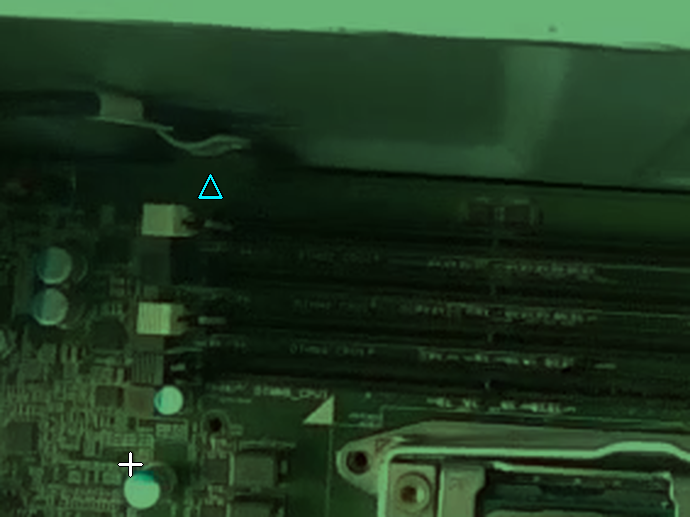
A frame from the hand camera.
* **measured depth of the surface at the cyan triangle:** 0.22 m
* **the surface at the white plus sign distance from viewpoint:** 0.22 m
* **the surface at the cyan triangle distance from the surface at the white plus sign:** 0.06 m
